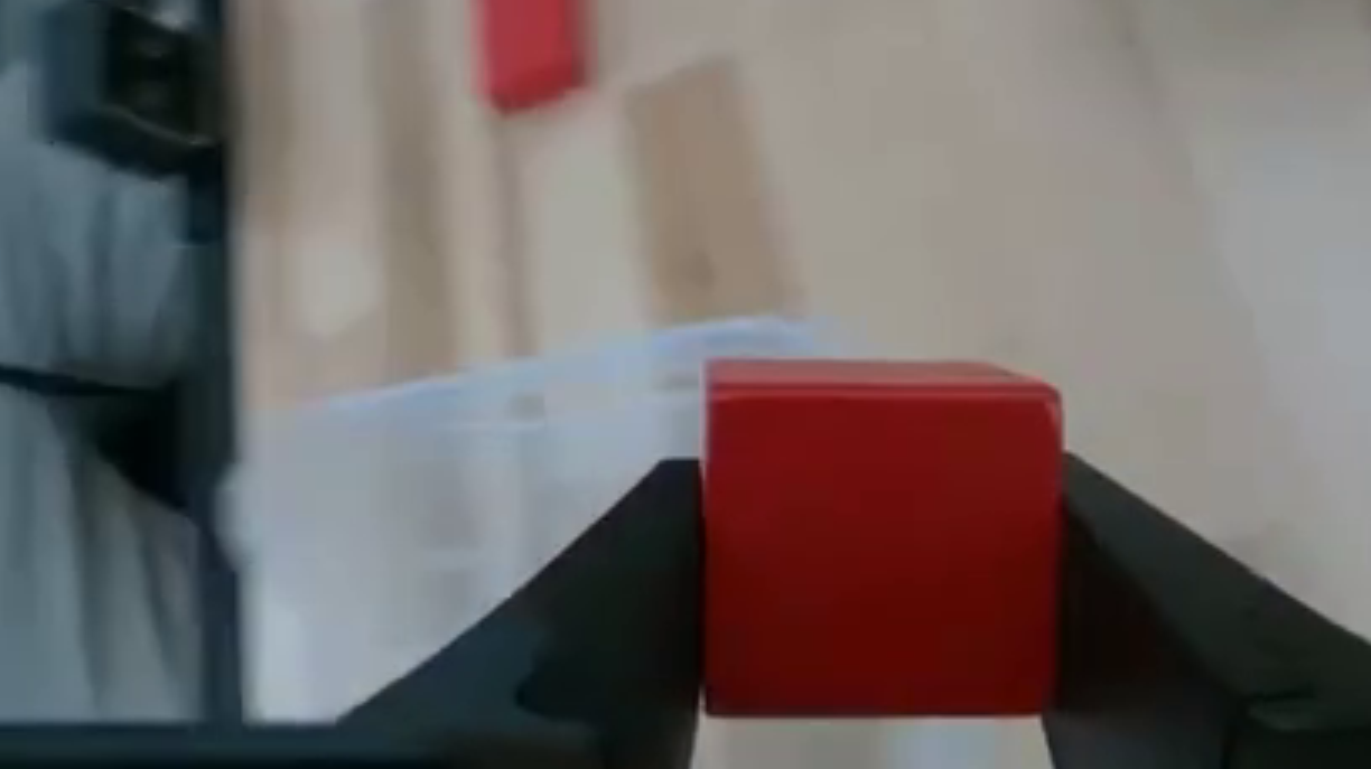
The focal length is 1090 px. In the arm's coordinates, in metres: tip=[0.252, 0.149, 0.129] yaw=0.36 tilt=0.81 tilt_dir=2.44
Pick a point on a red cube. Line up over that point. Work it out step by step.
Red cube: pixel (885, 538)
Where the gripper would land: (842, 504)
Error right in the picture: about 0.011 m
Error up in the picture: about -0.006 m
Picture right, in the arm's axes = (cos(yaw), sin(yaw)) = (cos(0.36), sin(0.36)) = (0.936, 0.352)
Picture up, in the arm's axes = (-sin(yaw), cos(yaw)) = (-0.352, 0.936)
Move = error right * picture right + error up * picture up = 0.011 * (0.936, 0.352) + (-0.006) * (-0.352, 0.936) = (0.012, -0.002) m
New position = tip + move = (0.252, 0.149) + (0.012, -0.002) = (0.264, 0.147) m
Length of the move = sqrt(0.012^2 + (-0.002)^2) = 0.012 m
Already lined up (within 0.02 m)? 0.012 < 0.02, so yes
